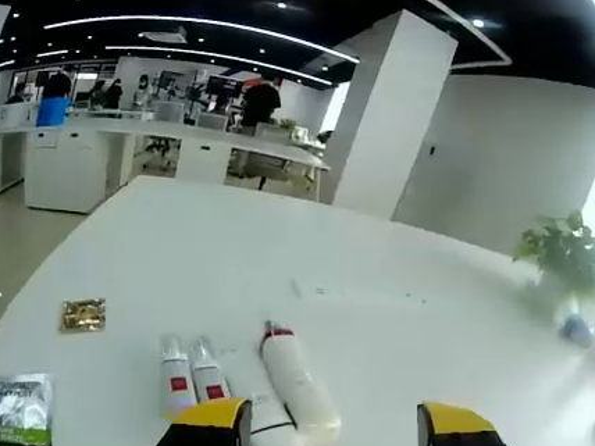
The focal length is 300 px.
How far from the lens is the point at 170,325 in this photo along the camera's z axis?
31.9 centimetres

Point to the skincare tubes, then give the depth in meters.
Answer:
[248,388], 0.252 meters

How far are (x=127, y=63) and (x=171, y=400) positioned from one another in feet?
21.361

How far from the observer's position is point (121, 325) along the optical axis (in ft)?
0.960

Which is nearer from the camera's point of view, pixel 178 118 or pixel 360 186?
pixel 360 186

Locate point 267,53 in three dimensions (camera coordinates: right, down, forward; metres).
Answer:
(-0.734, -3.595, 5.454)

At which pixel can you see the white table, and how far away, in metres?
[439,325], 0.466 metres

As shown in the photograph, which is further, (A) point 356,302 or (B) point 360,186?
(B) point 360,186

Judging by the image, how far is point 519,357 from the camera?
41.4cm

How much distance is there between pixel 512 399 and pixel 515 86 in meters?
3.229

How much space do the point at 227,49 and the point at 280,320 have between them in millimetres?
6356

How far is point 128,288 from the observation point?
1.188 ft

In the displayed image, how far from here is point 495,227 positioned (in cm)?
227.7

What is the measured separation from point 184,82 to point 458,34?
15.255 ft

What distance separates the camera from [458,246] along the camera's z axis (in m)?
1.107

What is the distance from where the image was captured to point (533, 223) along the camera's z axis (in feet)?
6.274

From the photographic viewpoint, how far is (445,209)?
2914 mm

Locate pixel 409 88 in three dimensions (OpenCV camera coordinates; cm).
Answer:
(98.5, -131.0, 242.2)

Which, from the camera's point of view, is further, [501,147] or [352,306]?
[501,147]
